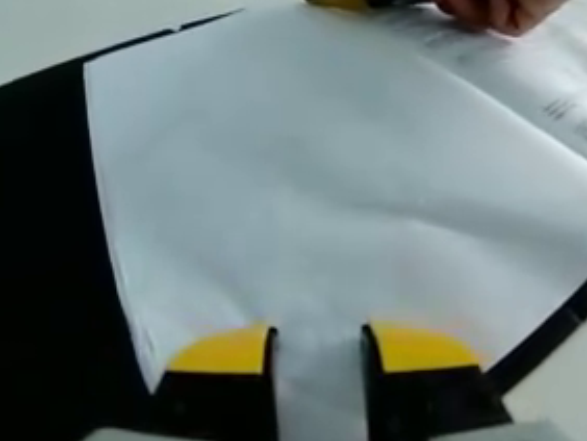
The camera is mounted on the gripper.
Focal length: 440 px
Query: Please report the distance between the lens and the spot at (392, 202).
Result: That's 162 millimeters.
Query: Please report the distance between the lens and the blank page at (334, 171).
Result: That's 177 millimeters.
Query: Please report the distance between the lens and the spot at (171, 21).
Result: That's 322 millimeters.
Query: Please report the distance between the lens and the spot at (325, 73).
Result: That's 228 millimeters.
